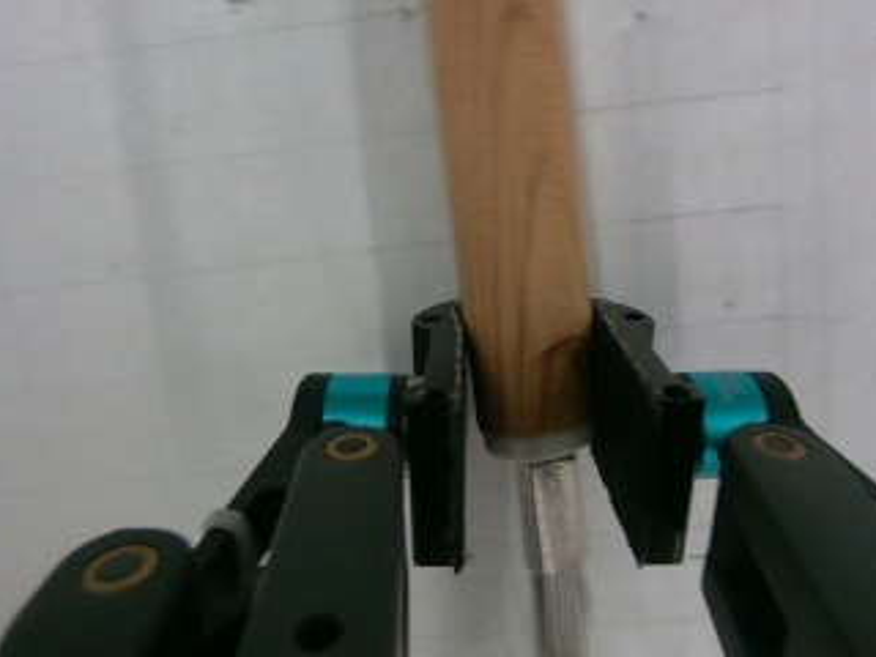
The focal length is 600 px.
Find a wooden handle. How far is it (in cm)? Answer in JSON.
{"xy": [499, 45], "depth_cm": 7.9}
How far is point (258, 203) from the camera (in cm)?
10.1
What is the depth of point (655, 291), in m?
0.10
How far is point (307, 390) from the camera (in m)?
0.08
